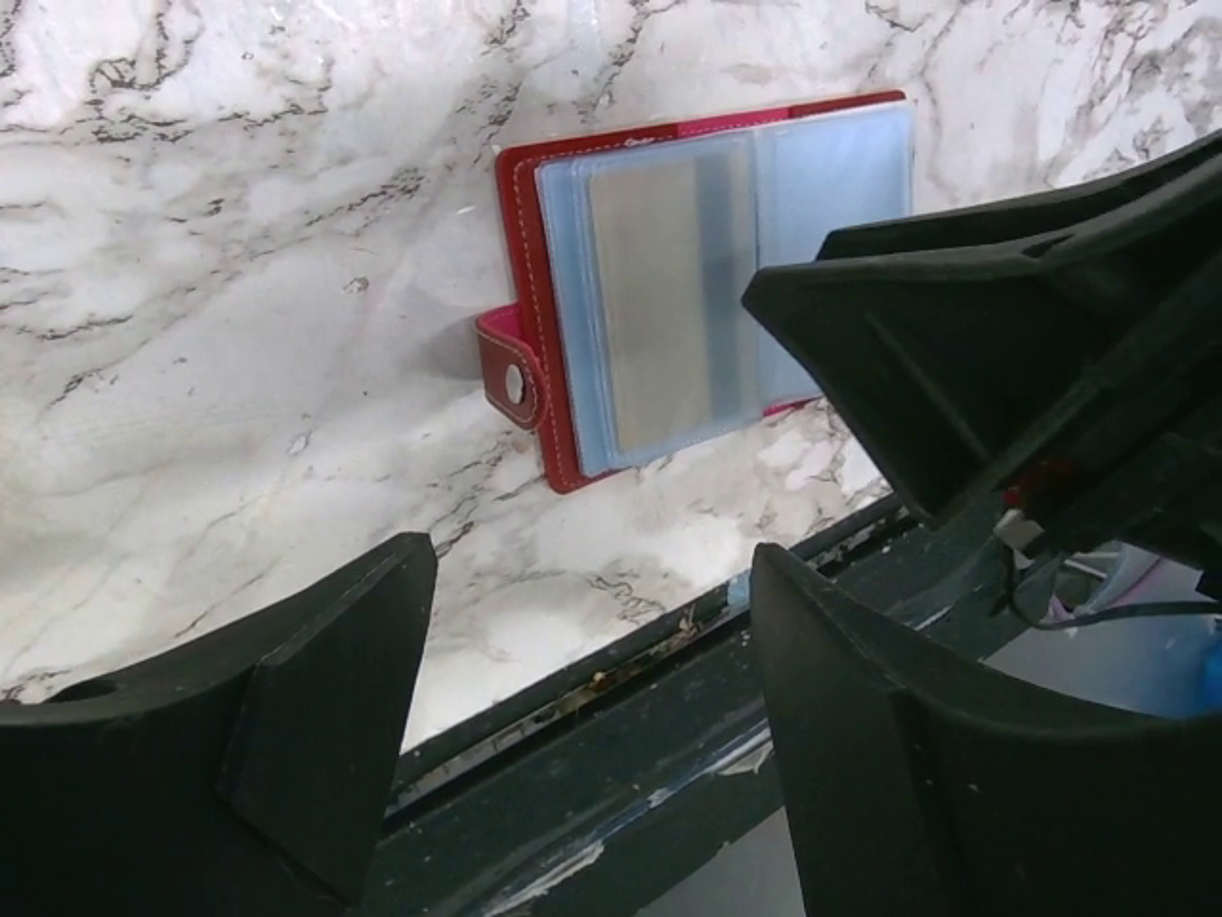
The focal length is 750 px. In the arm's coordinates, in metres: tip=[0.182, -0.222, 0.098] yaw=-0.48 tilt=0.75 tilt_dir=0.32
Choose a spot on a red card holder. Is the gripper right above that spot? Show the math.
Red card holder: pixel (516, 396)
Spot straight below the gripper: (433, 445)
Gap right in the picture ≈ 0.009 m
Gap up in the picture ≈ 0.022 m
Picture right, in the arm's axes = (cos(yaw), sin(yaw)) = (cos(-0.48), sin(-0.48)) = (0.887, -0.462)
Picture up, in the arm's axes = (-sin(yaw), cos(yaw)) = (0.462, 0.887)
Move = gap right × picture right + gap up × picture up = 0.009 × (0.887, -0.462) + 0.022 × (0.462, 0.887) = (0.018, 0.015) m
New position = tip + move = (0.182, -0.222) + (0.018, 0.015) = (0.200, -0.207) m
Length of the move = √(0.018² + 0.015²) = 0.023 m
Lined up (within 0.02 m)? 0.023 ≥ 0.02, so no
